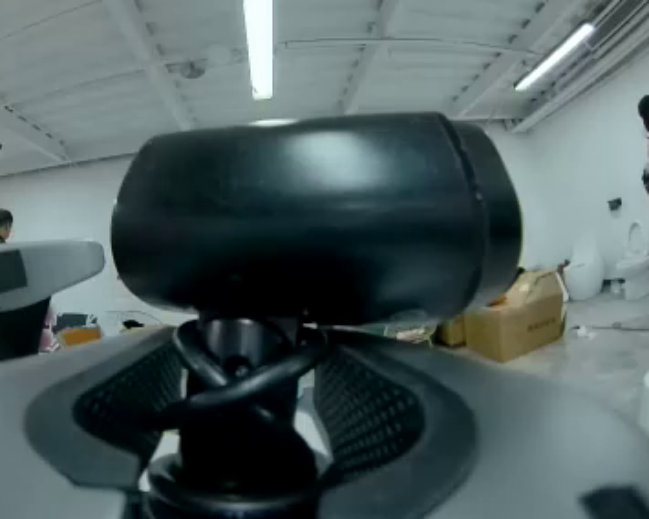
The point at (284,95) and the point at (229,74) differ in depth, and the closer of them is the point at (229,74).
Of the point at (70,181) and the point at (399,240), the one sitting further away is the point at (70,181).
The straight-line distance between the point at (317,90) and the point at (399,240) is 3.1 meters.
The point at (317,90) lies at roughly 2.6 meters from the camera.
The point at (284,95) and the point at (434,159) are 3.0 meters apart.
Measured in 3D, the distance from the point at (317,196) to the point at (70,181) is 4.3 meters.
